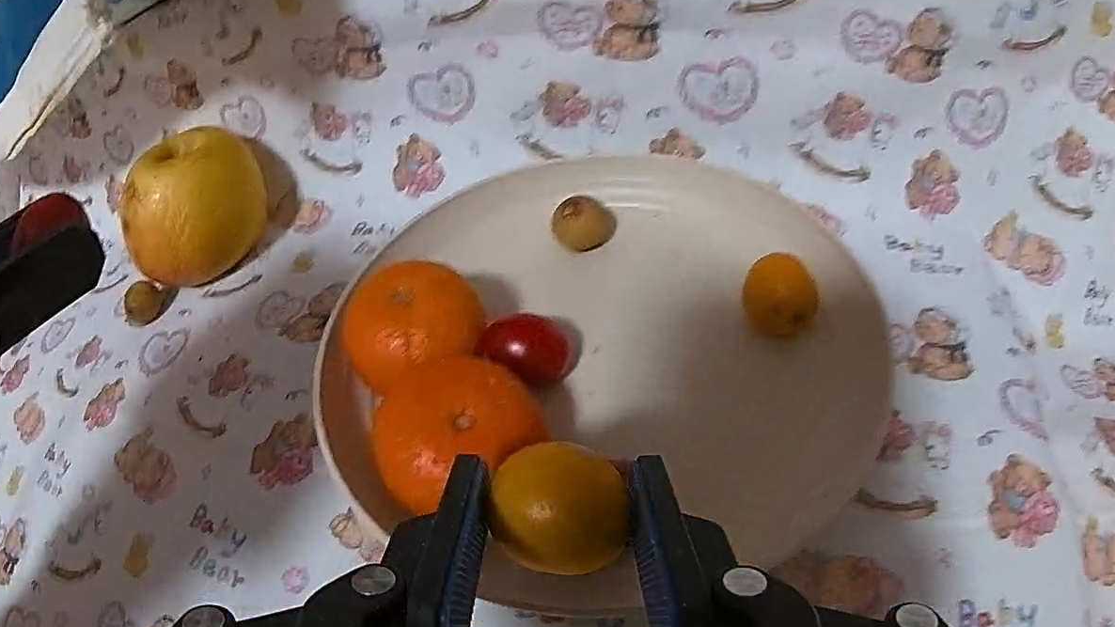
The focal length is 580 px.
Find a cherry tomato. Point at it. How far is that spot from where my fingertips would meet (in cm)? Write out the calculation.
Where the fingertips would meet: at (563, 480), depth ≈ 12.9 cm
Cherry tomato: at (524, 343), depth ≈ 18.5 cm
Ahead = object depth − fingertip depth = 18.5 − 12.9 = 5.6 cm
Right of the fingertips ≈ -1.2 cm
Down from the fingertips ≈ -3.0 cm
Straight-line distance = √(ahead² + right² + down²) = √(5.6² + (-1.2)² + (-3.0)²) = 6.5 cm
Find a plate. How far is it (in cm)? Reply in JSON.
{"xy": [764, 432], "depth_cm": 17.3}
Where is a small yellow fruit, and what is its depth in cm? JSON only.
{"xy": [780, 296], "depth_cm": 18.6}
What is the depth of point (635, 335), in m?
0.21
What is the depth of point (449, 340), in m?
0.18
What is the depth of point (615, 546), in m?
0.10
